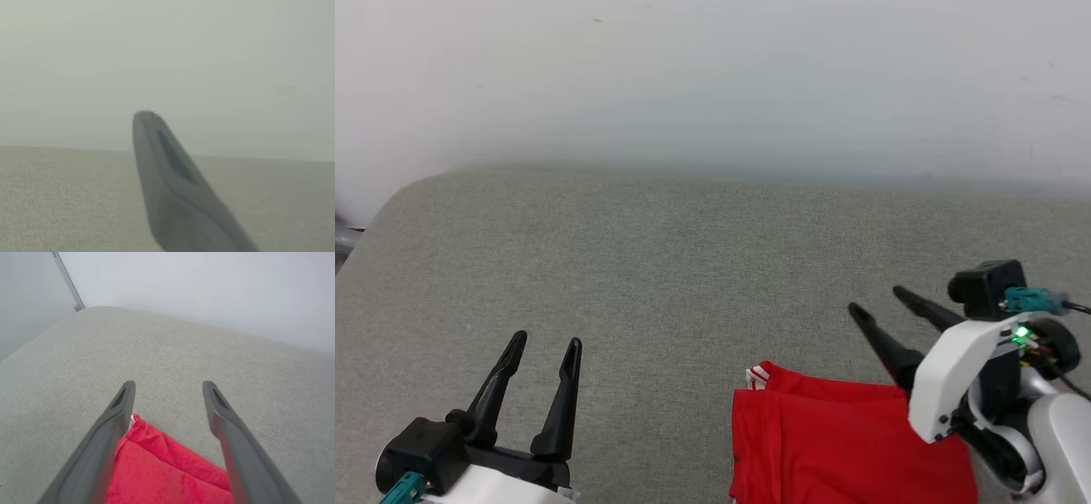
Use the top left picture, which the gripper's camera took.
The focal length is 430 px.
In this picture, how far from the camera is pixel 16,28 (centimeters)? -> Maybe 61.8 cm.
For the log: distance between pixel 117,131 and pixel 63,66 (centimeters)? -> ~15.7 cm
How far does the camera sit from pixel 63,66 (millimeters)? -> Pixel 63,66 sits about 672 mm away.
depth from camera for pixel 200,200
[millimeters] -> Looks like 82 mm.
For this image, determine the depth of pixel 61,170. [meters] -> It's about 0.482 m away.
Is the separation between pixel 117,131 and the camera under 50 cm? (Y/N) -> N.
